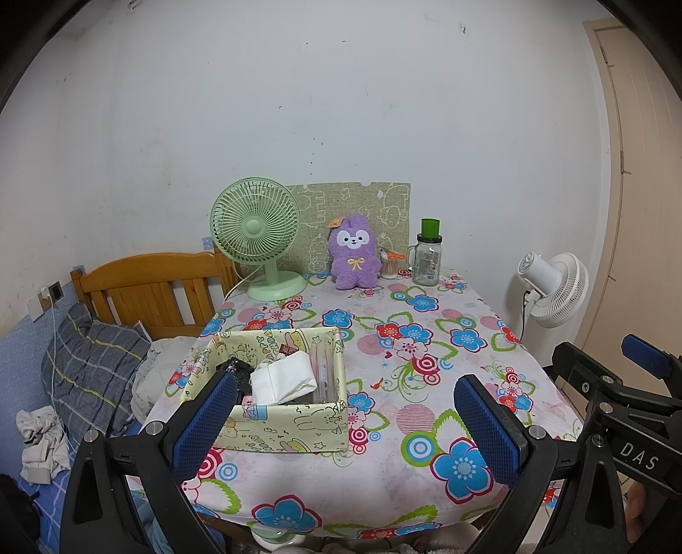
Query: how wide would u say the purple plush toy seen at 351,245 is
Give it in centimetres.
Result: 12.5
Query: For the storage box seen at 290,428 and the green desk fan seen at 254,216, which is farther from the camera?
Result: green desk fan
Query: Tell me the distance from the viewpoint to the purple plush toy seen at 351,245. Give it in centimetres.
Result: 71.5
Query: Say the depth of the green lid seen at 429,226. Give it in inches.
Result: 26.1
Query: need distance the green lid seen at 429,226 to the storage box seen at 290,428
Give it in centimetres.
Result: 60.2
